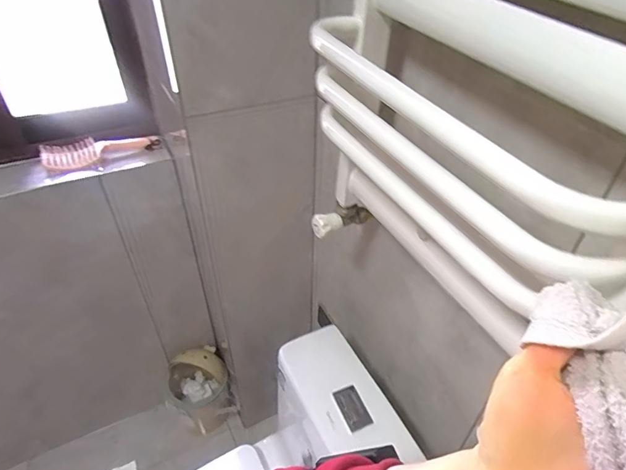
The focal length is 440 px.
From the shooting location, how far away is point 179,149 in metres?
1.060

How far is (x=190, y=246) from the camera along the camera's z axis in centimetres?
118.0

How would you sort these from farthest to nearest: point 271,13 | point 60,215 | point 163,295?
point 163,295 > point 60,215 > point 271,13

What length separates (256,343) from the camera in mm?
1453

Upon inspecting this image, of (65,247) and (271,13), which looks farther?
(65,247)

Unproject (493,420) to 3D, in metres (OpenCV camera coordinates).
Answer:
(0.092, 0.095, 0.216)

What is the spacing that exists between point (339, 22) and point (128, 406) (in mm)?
1369

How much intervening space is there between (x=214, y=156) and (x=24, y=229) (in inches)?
17.65

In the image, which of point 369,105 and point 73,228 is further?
point 73,228

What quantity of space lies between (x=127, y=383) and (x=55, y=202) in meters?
0.663

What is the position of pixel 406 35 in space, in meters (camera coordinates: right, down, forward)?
(0.126, -0.266, 0.583)

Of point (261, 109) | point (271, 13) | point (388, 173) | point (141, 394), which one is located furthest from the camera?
point (141, 394)

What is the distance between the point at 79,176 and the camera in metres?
0.984

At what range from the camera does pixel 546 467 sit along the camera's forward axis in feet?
0.633

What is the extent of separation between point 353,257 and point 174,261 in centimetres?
51.0

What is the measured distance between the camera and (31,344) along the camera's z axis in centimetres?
114.1

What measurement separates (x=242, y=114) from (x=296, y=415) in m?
0.611

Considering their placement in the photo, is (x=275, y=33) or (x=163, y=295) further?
(x=163, y=295)

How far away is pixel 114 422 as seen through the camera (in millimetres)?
1446

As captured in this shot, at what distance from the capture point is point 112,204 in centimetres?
102.7

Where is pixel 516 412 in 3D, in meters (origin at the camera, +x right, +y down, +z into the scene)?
(0.101, 0.088, 0.209)

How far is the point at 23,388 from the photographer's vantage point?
1199mm

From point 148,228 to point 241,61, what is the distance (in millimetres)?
531
